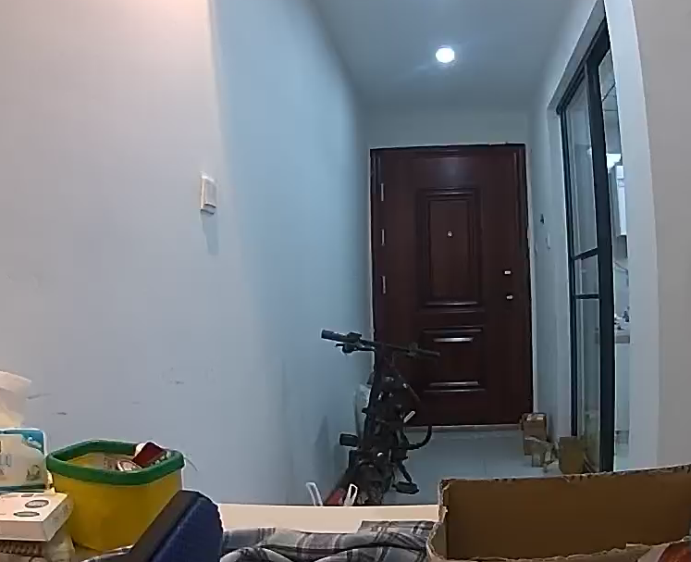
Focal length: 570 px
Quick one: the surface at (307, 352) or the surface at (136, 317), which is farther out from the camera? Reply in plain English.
It would be the surface at (307, 352).
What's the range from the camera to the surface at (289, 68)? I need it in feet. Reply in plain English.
Its depth is about 7.3 feet.
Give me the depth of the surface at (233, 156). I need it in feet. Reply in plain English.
5.6 feet or so.
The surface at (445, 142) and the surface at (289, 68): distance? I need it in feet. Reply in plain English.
7.5 feet
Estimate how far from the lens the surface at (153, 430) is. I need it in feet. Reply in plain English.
Estimated at 3.8 feet.
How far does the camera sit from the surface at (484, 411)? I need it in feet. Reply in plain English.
About 13.6 feet.
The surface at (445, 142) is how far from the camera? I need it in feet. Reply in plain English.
Roughly 14.0 feet.
